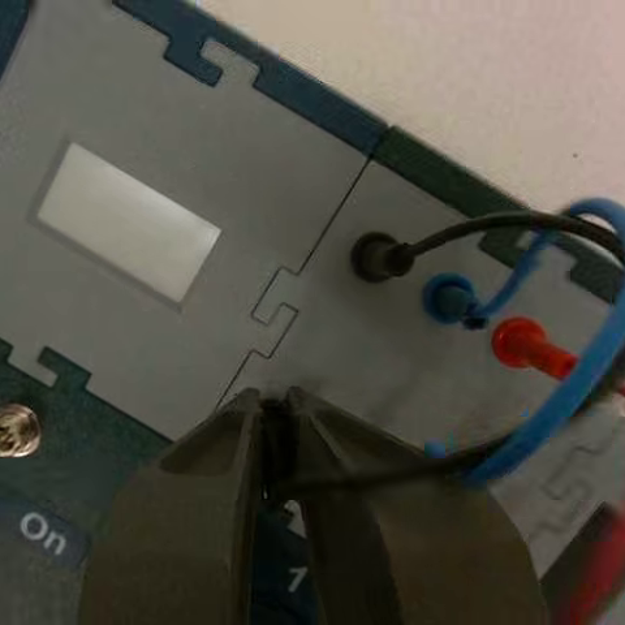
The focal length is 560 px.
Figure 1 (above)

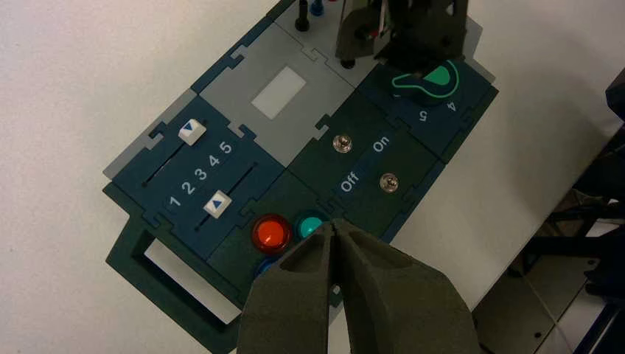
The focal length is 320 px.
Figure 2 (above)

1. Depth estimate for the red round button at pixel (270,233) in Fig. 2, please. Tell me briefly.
Roughly 254 millimeters.
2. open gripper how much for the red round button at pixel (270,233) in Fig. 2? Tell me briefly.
My estimate is 30 millimeters.
